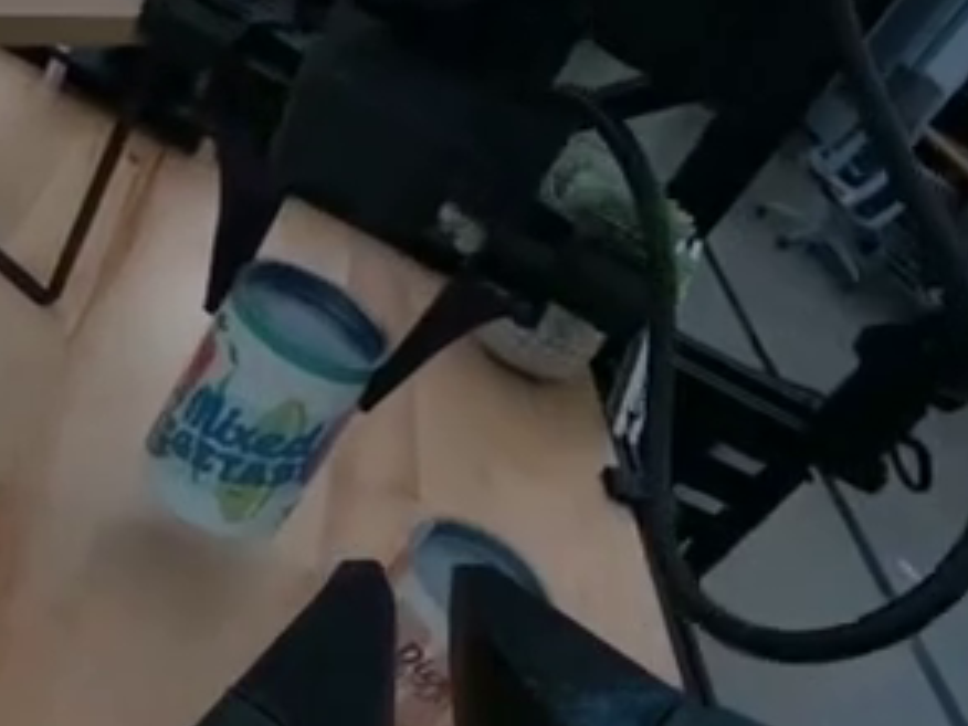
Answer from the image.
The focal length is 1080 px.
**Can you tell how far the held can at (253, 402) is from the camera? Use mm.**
366 millimetres

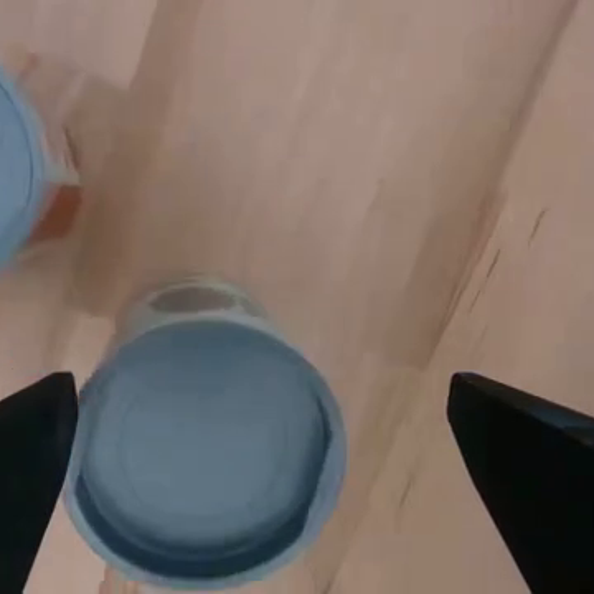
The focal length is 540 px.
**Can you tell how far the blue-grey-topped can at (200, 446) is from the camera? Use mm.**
126 millimetres

